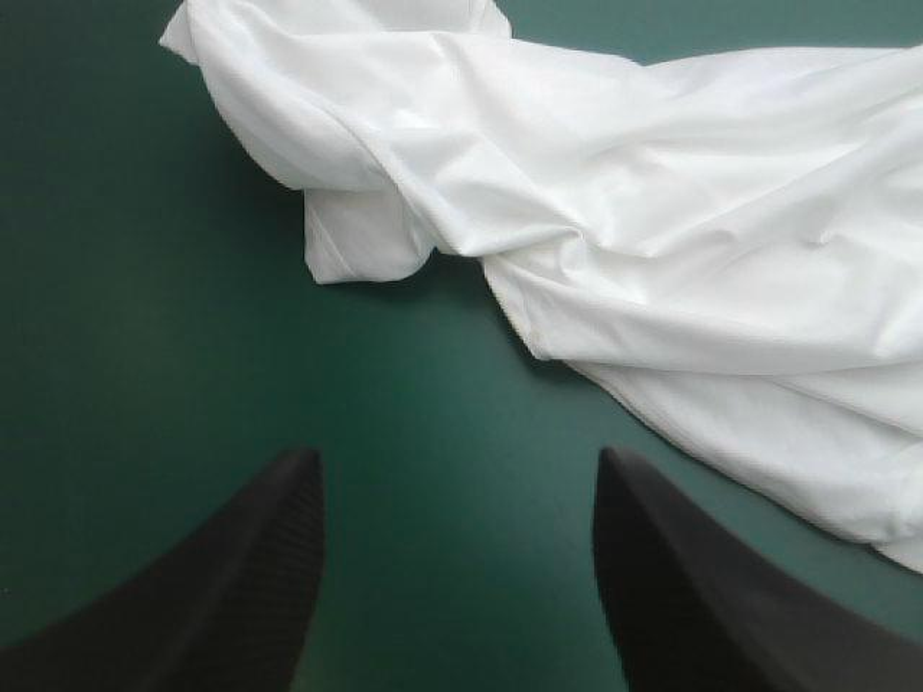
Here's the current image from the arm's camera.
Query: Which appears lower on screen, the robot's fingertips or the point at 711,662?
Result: the point at 711,662
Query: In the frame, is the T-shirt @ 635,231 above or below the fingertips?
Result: above
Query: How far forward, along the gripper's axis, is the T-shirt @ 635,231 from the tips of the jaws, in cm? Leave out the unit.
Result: 23.0
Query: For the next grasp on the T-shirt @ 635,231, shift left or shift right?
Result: right
